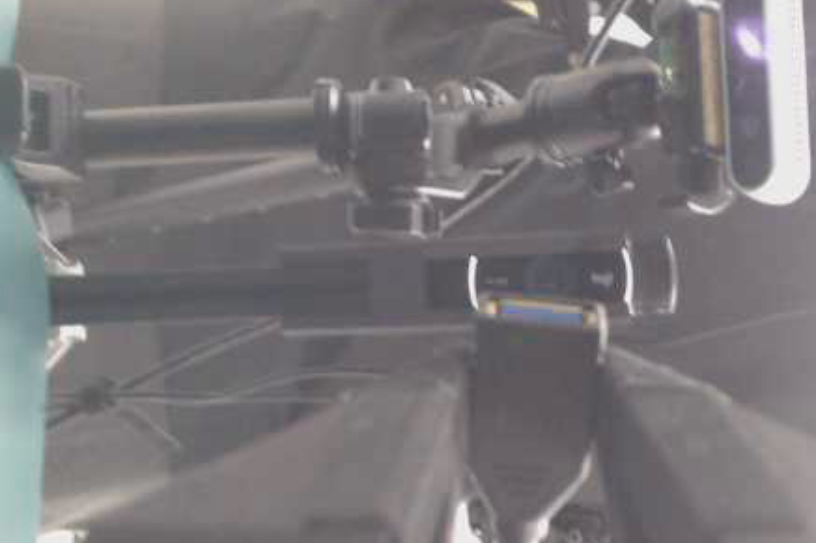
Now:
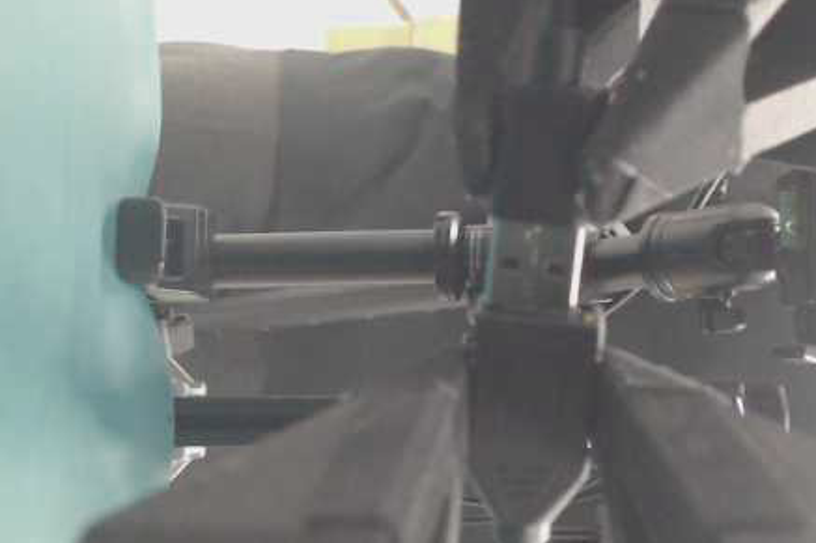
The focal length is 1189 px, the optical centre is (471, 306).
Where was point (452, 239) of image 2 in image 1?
[333, 108]
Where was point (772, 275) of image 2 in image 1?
[656, 130]
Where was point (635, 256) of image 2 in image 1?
[522, 122]
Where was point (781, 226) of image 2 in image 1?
[662, 76]
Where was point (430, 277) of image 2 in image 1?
[311, 148]
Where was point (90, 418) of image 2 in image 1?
out of view
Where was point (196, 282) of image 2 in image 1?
[66, 158]
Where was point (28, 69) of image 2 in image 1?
out of view
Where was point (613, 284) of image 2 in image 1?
[504, 154]
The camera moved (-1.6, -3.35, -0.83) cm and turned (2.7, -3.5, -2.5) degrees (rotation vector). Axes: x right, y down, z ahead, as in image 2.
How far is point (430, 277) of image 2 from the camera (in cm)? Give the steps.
Same point in image 1: (311, 148)
Lens distortion: small
With the camera's turn undone = (311, 148) rotated by (-2.7, 3.5, 2.5) degrees = (391, 200)
Shift in y = 200 - 277 = -77 px
Pixels from centre = 200 - 306 = -106 px
Depth = (focal length * move down - pixels from centre * move ahead) / shift = (1189 * (-3.35) - (-106) * (-0.83)) / (-77) = (-3983.15 - 87.98) / (-77) = -4071.13 / (-77) = 52.9 cm
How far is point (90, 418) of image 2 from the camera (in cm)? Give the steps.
Same point in image 1: out of view, so can't triangulate
Estimated depth: about 44.3 cm
